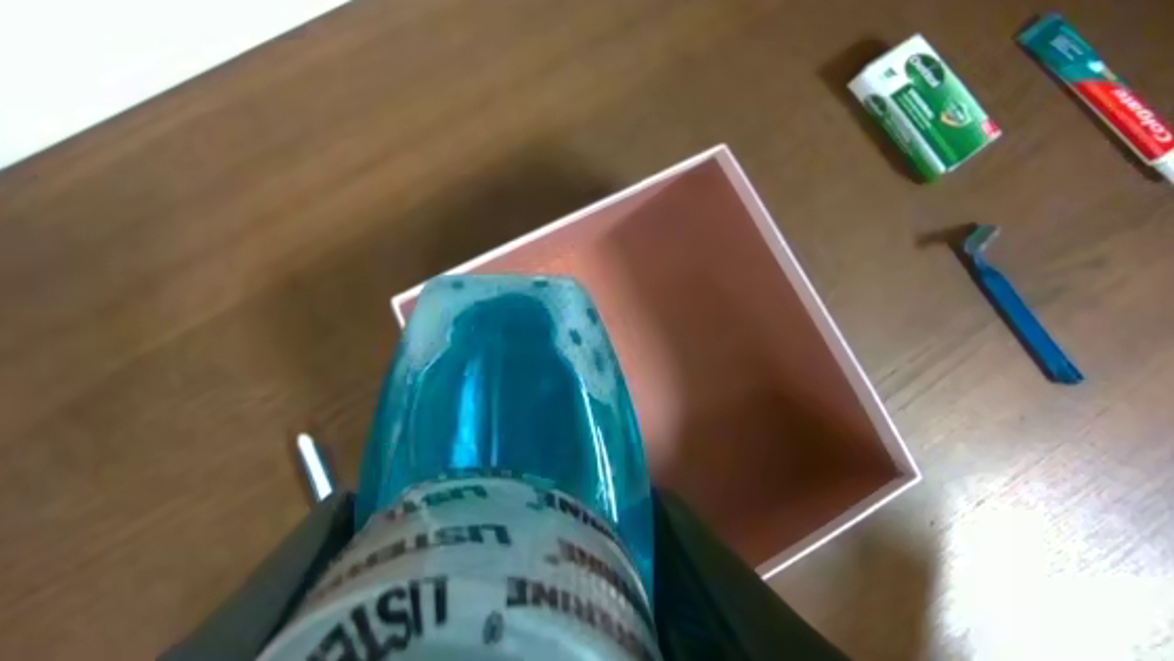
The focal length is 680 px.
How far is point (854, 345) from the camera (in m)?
0.433
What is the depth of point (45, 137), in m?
0.415
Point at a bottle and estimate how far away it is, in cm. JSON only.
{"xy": [491, 567], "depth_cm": 5.9}
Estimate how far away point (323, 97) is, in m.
0.444
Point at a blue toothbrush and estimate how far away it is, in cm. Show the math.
Position in the image: (1055, 364)
Edges: (974, 232), (1061, 383)
Size in the image = sqrt((1061 - 974)^2 + (383 - 232)^2) = 174 px
Physical size ≈ 11.0 cm
Distance = focal length * physical size / size in the image = 680 * 11.0 / 174 = 43.0 cm
